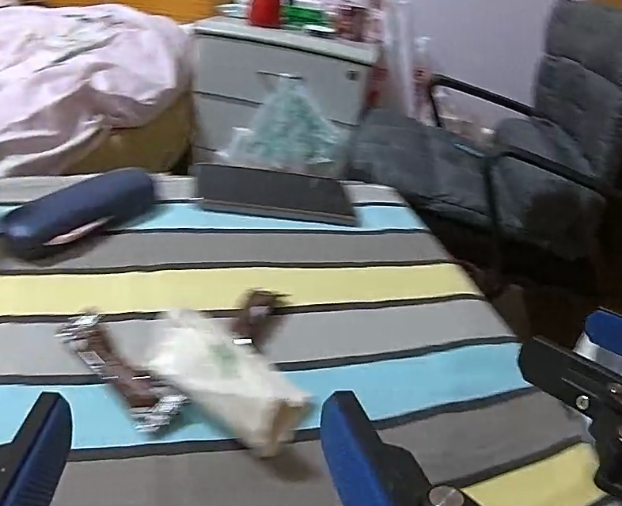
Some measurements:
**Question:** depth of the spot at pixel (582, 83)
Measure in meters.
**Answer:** Approximately 0.703 m.

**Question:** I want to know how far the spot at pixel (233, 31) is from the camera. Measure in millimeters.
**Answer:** About 961 mm from the camera.

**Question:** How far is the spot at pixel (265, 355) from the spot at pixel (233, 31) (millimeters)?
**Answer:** 864 mm

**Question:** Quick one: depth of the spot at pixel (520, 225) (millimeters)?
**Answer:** Looks like 739 mm.

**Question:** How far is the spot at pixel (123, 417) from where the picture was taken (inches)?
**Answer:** Roughly 9.1 in from the viewpoint.

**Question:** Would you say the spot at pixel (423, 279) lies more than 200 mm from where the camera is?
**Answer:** yep

